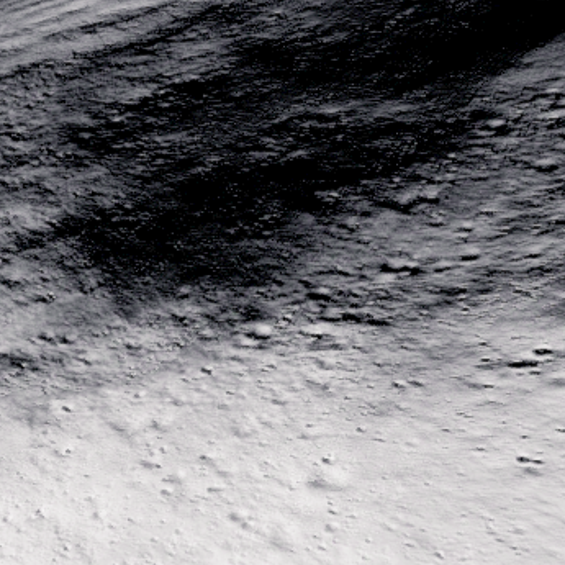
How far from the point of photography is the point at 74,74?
6691 centimetres

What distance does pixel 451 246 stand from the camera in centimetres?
3220

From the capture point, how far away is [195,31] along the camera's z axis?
6851 cm

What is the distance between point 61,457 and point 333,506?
14302mm

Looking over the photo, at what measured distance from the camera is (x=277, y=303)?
110ft

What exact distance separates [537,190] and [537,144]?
4.86 metres

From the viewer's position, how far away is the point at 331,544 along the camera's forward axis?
729 inches

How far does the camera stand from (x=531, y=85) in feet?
134

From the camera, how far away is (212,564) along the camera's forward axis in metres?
18.4

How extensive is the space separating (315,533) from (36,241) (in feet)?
113

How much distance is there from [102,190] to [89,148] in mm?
8450

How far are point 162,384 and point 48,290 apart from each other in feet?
48.2

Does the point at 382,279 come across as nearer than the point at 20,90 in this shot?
Yes

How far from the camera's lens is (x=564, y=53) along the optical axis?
1662 inches

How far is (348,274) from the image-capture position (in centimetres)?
3356

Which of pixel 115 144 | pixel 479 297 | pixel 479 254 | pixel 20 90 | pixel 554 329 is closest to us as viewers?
pixel 554 329

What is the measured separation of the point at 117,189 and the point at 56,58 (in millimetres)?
40506

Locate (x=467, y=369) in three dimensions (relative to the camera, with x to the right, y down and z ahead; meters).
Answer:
(8.22, 3.88, 25.01)

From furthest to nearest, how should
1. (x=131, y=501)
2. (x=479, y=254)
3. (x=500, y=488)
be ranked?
(x=479, y=254)
(x=131, y=501)
(x=500, y=488)

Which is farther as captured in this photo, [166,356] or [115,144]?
[115,144]

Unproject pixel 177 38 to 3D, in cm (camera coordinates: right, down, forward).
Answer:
(-1434, -3295, 6838)

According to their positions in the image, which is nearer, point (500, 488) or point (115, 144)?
point (500, 488)

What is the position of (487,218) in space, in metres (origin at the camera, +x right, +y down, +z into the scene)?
(12.01, -3.90, 32.81)
